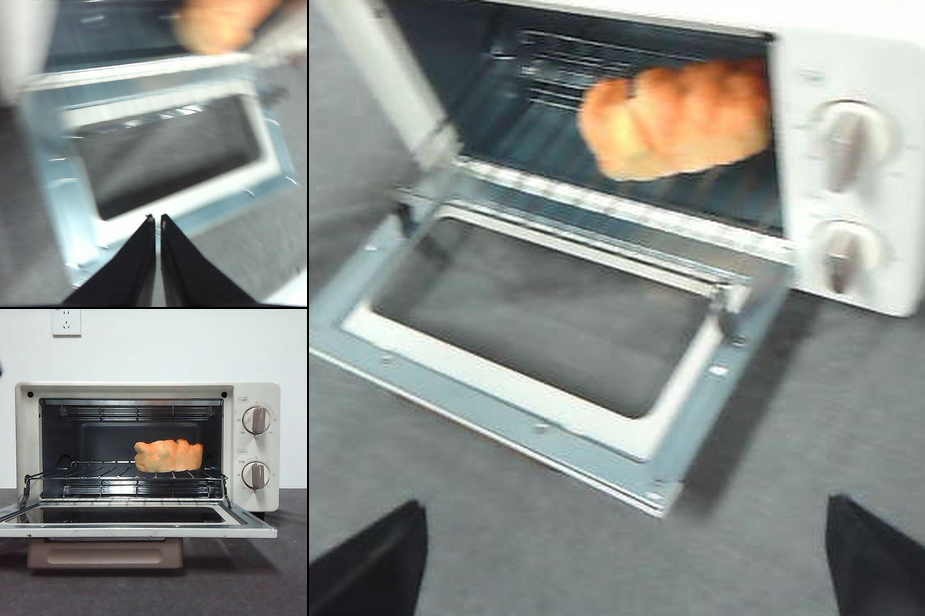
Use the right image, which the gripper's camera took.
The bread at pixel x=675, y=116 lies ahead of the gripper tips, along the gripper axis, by thirty-one centimetres.
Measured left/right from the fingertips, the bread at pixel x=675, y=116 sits three centimetres to the right.
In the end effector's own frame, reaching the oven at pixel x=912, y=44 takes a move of ten centimetres to the right, seven centimetres up and nineteen centimetres forward.
